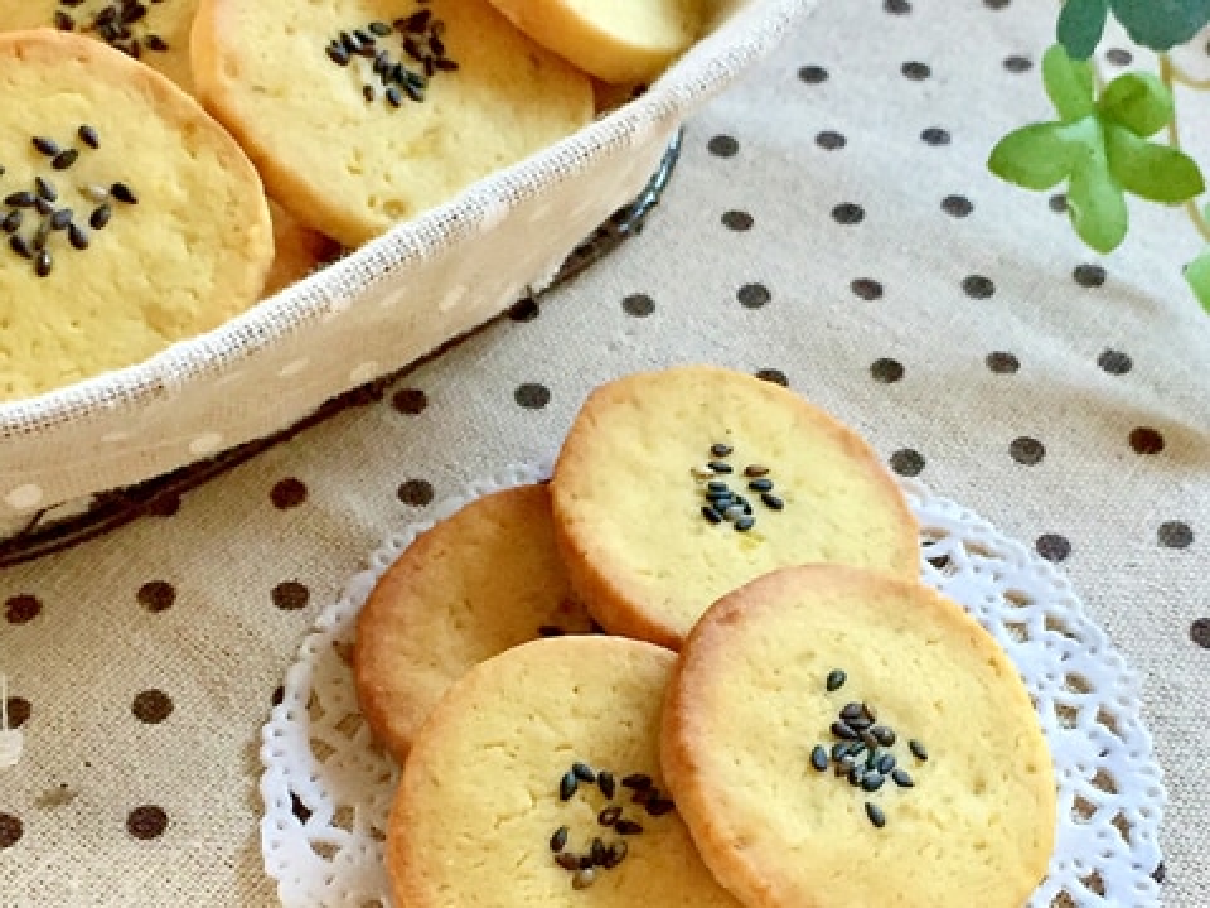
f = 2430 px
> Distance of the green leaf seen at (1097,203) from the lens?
35.0 cm
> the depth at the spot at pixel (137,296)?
30.0 cm
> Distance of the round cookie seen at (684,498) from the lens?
31.7 cm
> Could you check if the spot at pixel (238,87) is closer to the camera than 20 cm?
Nope
